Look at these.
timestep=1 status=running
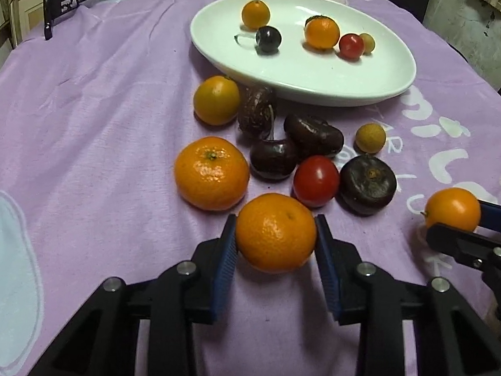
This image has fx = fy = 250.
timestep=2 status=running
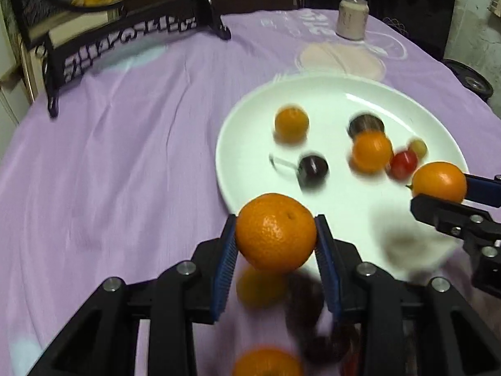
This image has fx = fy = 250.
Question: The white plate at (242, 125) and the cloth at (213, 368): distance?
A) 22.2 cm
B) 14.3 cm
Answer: A

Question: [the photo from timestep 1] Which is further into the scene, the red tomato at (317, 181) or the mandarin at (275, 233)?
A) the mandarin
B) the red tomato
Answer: B

